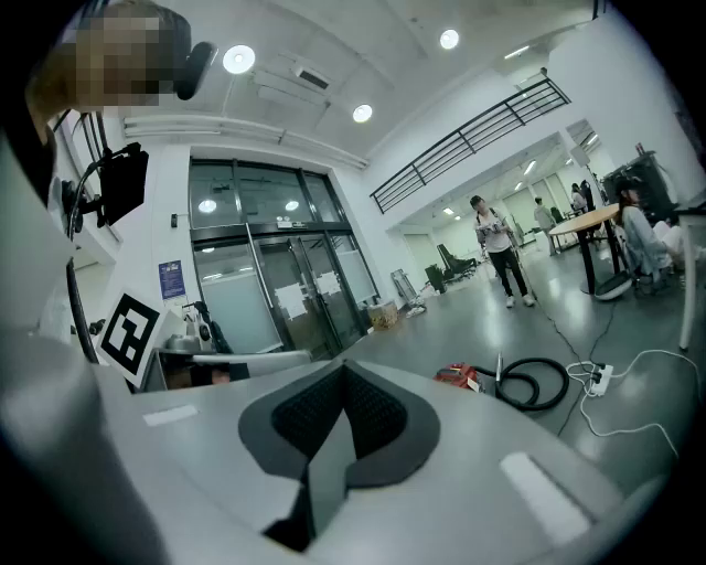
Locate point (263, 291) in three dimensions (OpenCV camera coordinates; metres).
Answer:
(-1.380, 0.217, 2.459)

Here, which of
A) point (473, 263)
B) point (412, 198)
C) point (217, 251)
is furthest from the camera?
point (473, 263)

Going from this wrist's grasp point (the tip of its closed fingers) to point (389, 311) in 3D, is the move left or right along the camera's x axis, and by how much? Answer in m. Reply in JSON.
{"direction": "right", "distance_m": 0.868}

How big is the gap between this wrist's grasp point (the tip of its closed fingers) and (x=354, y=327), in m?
3.47

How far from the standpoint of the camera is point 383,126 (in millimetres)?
3786

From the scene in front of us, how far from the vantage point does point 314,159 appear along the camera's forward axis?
3.89 meters

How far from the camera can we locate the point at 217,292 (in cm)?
204.1

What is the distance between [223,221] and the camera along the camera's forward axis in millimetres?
2376

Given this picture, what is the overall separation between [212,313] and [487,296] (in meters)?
4.50

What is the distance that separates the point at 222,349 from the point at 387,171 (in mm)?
5726

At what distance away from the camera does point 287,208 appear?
339.9 centimetres

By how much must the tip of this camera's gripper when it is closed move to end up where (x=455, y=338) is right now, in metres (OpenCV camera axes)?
(1.320, 0.701, 1.719)

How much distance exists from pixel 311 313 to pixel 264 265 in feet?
3.85

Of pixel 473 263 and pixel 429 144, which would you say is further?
pixel 473 263

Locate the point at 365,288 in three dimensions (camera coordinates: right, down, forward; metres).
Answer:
(0.372, 0.251, 4.012)

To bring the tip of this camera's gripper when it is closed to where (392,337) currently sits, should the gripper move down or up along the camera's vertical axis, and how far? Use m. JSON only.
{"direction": "down", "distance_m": 0.997}

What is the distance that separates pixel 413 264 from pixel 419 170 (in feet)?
9.53

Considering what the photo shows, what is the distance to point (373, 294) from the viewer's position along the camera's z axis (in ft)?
13.52

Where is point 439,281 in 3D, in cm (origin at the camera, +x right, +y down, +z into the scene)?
(299.6, 12.6, 520.3)

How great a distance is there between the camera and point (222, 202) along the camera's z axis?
7.981ft

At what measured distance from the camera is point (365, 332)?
3489 millimetres

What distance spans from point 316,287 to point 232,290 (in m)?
1.46

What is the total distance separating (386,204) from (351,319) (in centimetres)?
363.7

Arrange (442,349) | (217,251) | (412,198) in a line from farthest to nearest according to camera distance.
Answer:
(412,198)
(217,251)
(442,349)

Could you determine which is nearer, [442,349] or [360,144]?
[442,349]

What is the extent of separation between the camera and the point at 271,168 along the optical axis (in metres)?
3.37

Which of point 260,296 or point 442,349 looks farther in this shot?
point 260,296
